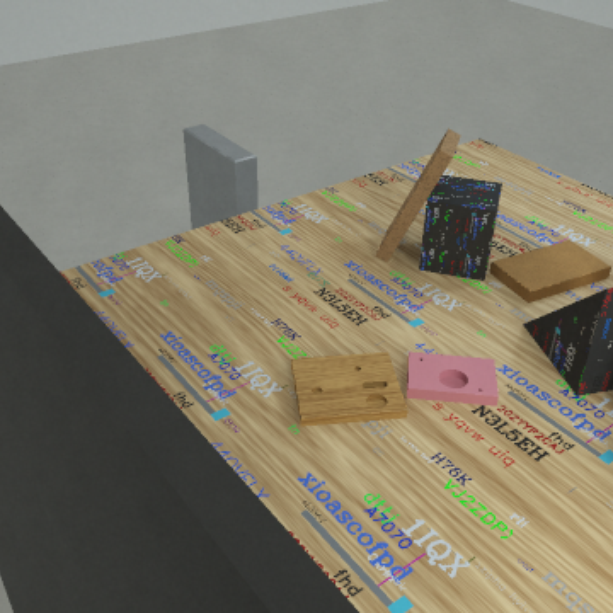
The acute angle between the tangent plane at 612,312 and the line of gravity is 0 deg.
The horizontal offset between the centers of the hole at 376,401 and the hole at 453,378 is 9 cm.
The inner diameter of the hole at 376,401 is 2 cm.
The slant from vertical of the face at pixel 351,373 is 89 deg.
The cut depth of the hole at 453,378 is 1 cm.
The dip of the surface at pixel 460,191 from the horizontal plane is 0 deg.
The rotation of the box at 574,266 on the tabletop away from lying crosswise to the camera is 27 deg.
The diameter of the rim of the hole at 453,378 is 3 cm.
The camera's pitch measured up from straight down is 55 deg.
